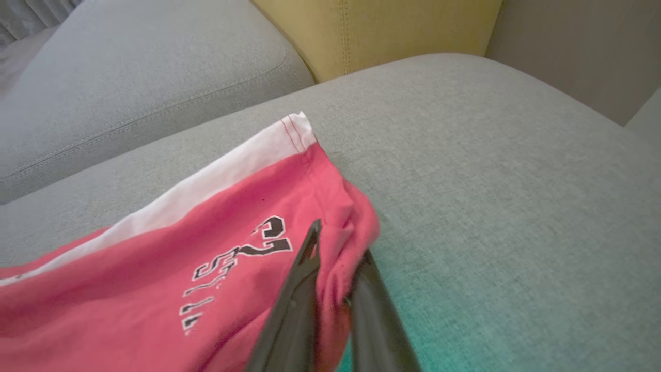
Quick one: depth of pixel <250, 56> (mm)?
386 millimetres
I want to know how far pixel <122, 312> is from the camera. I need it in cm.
12.1 centimetres
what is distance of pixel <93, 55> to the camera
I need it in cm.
42.4 centimetres
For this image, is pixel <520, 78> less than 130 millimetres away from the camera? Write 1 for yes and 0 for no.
0
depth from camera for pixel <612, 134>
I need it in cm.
17.4 centimetres
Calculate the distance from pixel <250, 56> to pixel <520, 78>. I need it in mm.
355 millimetres
